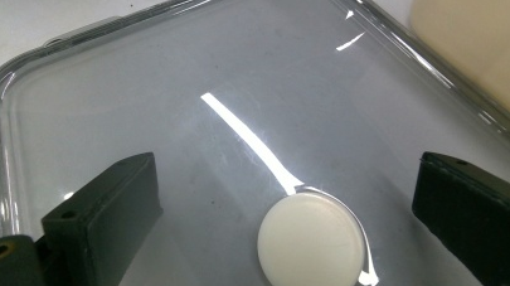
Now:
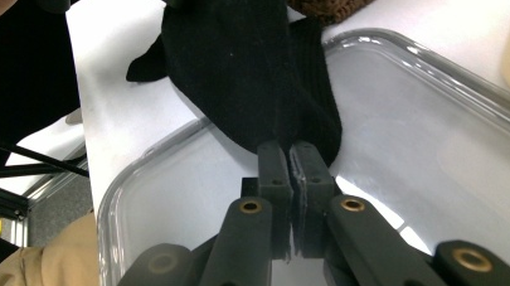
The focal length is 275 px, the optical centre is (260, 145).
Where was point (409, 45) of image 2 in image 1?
out of view
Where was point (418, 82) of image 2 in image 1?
[348, 18]
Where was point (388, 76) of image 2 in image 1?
[323, 8]
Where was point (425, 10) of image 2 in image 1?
out of view
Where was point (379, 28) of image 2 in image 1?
out of view
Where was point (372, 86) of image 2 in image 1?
[307, 14]
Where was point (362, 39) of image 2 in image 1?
out of view
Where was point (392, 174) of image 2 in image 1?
[314, 89]
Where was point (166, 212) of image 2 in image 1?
[72, 107]
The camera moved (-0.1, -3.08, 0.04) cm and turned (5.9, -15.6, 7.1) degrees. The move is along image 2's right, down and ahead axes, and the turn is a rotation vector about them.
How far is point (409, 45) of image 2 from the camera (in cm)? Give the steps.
In image 1: out of view, so can't triangulate
Depth by eye ≈ 15.0 cm
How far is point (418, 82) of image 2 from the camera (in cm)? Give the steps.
In image 1: (348, 18)
Lens distortion: small
Corrected for the turn = (348, 18) rotated by (-5.9, 15.6, -7.1) degrees = (417, 22)
Parallax in y = 22 - 82 = -60 px
Pixels from centre = 22 - 145 = -123 px
Depth = (focal length · move down - pixels from centre · move ahead) / parallax = (275 · (-3.08) - (-123) · 0.04) / (-60) = (-847 - (-4.92)) / (-60) = -842.08 / (-60) = 14.0 cm
